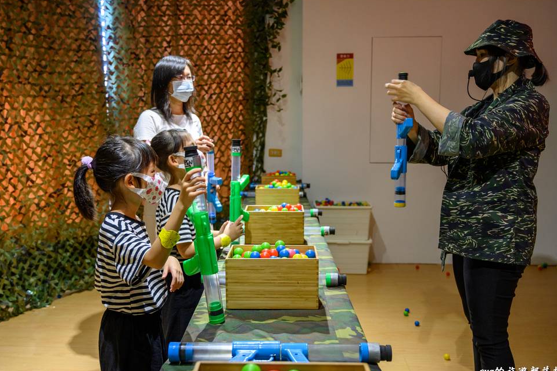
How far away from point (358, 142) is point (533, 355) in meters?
2.53

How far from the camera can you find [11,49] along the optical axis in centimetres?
342

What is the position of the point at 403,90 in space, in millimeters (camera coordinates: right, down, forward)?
(447, -341, 1701)

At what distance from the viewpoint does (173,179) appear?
6.60 ft

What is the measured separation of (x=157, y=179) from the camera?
1617 millimetres

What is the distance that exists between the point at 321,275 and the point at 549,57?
3970mm

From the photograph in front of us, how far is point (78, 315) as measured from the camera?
346cm

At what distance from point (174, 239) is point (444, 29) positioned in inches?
160

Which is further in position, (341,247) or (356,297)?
(341,247)

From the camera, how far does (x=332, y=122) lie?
15.6ft

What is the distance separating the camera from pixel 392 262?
192 inches

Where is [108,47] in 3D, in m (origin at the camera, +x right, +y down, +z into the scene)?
(-1.44, -1.17, 4.04)

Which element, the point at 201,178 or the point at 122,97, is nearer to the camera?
the point at 201,178

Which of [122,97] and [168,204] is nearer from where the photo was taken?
[168,204]

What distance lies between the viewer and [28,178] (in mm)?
3606

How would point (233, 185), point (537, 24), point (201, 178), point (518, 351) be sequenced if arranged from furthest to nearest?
1. point (537, 24)
2. point (518, 351)
3. point (233, 185)
4. point (201, 178)

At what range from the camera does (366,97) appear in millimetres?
4680

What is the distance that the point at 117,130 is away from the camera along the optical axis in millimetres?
4168

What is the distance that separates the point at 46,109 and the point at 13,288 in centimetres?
138

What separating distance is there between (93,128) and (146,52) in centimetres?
85

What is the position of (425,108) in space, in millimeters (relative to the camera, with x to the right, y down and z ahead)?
(512, -270, 1662)

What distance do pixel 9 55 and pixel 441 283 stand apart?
387 cm

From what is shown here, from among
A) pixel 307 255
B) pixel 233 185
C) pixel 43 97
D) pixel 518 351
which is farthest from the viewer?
pixel 43 97
